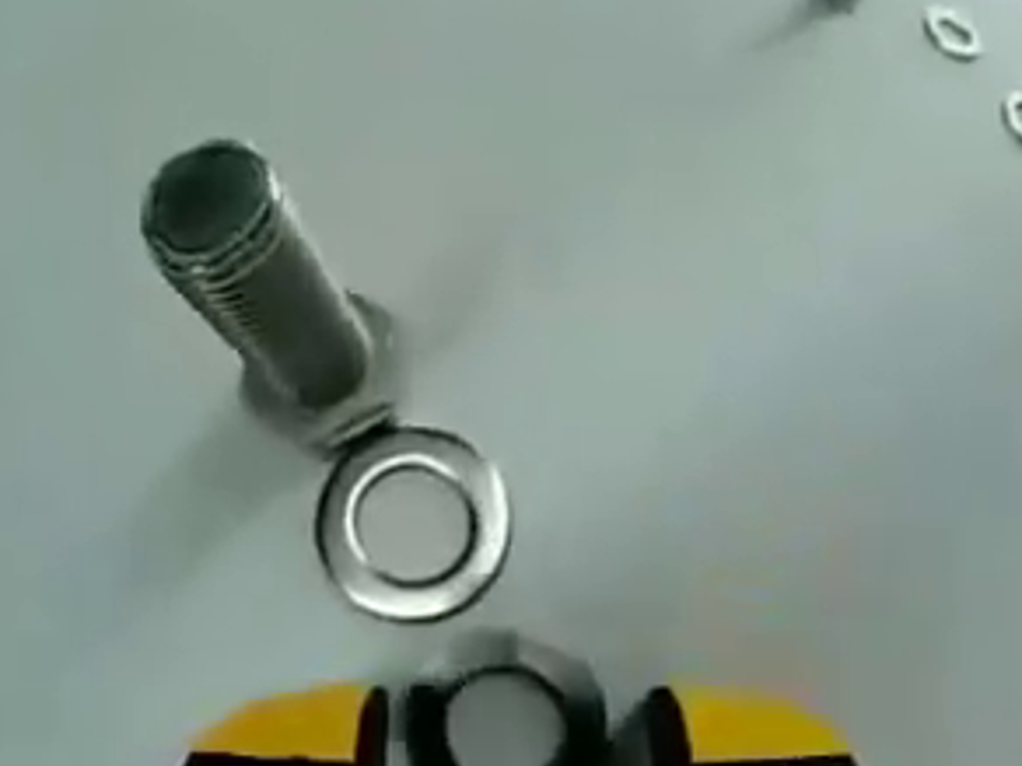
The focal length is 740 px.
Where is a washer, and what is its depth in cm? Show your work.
Position in the image: (397, 585)
Endpoints: (316, 524), (509, 524)
Span in the image = 509 - 316 = 193 px
Physical span ≈ 3.6 cm
Distance = focal length * physical span / span in the image = 740 * 3.6 / 193 = 13.8 cm
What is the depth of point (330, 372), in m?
0.12
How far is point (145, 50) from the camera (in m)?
0.18
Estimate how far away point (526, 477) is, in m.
0.14
